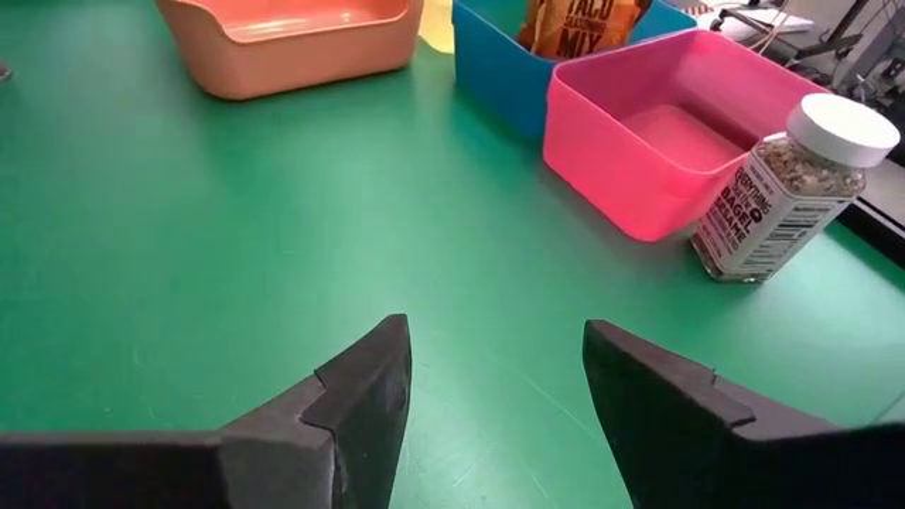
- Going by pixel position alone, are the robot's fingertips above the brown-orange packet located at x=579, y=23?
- Nope.
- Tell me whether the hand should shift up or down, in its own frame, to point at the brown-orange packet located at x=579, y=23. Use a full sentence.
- To aim directly at the brown-orange packet located at x=579, y=23, the end effector must shift, in its own frame, up.
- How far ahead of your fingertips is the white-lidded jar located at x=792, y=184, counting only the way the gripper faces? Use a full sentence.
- Measured along the approach axis, the fingertips are short of the white-lidded jar located at x=792, y=184 by 13.4 centimeters.
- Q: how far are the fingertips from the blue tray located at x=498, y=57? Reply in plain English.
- Straight-line range from the fingertips to the blue tray located at x=498, y=57: 29.1 centimeters.
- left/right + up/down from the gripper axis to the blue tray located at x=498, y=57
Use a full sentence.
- Aligning the claw with the blue tray located at x=498, y=57 in the tool frame takes 1.7 centimeters to the right and 7.4 centimeters up.
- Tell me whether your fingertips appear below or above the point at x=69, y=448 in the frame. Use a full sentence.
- The fingertips appear above the point at x=69, y=448 in the frame.
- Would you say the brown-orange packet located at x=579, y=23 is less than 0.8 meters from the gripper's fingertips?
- yep
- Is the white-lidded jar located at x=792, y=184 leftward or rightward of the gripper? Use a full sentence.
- To line up with the white-lidded jar located at x=792, y=184, the gripper must shift right.
